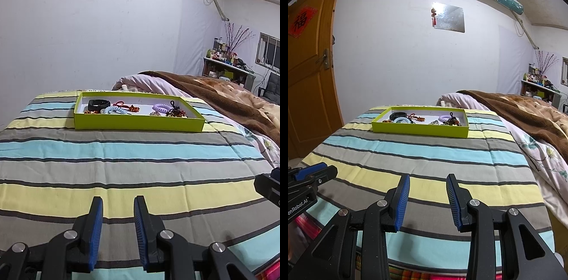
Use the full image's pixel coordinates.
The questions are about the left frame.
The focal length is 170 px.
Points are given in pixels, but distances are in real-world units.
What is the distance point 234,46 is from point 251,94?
65.68 inches

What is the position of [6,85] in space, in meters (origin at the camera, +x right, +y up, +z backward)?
(-0.938, 0.431, -0.927)

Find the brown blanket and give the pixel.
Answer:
[247,104]

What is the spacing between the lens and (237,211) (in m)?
0.195

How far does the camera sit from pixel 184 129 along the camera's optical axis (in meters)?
0.365

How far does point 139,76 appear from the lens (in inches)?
32.35

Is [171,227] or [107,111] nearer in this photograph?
[171,227]

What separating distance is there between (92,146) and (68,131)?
0.068 metres

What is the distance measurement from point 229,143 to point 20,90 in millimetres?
1319

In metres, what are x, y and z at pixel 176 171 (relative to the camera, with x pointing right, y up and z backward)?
(0.056, -0.046, -0.254)

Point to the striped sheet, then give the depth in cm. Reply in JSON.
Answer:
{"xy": [109, 160], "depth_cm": 25.2}

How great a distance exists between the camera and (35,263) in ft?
0.169

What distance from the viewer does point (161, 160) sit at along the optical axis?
271 mm

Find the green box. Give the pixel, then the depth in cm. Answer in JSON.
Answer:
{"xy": [140, 125], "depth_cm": 33.9}

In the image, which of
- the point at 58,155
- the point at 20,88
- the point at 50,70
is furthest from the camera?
the point at 50,70

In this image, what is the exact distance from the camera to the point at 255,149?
360 millimetres

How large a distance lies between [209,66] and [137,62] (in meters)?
1.319

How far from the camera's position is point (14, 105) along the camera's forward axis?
103.9cm

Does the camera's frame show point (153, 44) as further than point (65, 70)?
Yes

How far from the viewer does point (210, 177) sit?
0.828 feet
